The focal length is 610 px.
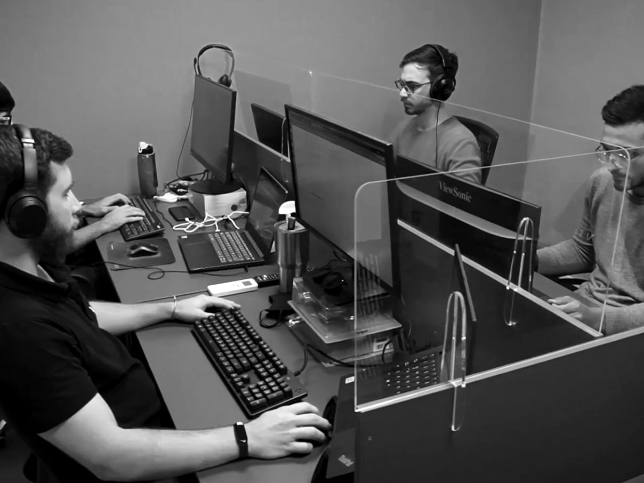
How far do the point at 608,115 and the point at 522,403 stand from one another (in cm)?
119

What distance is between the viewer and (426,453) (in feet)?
2.81

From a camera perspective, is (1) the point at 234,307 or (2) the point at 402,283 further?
(1) the point at 234,307

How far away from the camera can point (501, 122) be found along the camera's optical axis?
8.44 ft

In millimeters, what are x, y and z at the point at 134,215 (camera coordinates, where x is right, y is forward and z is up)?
(-730, 2355, 103)

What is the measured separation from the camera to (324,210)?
1.57 m

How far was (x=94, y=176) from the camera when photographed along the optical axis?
2718 millimetres

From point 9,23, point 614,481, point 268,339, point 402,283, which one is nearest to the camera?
point 614,481

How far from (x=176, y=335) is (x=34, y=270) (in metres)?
0.46

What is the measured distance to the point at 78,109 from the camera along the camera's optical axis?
2600mm

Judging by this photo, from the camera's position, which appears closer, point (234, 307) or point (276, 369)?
point (276, 369)

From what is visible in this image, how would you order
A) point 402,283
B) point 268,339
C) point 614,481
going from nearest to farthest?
point 614,481
point 402,283
point 268,339

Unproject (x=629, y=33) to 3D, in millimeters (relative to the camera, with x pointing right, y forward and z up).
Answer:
(1488, 2986, 1007)

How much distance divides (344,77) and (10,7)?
1529 millimetres

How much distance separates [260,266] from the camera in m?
2.01

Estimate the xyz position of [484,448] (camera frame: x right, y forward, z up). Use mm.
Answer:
(240, 909, -306)

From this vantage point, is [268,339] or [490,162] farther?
[490,162]

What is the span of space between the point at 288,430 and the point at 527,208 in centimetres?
66

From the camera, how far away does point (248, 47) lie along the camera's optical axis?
2.82 metres

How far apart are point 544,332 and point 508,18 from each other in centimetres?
272

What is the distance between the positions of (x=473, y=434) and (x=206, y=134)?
6.04 feet

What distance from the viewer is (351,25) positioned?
3.01m

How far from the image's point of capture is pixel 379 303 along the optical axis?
125 cm
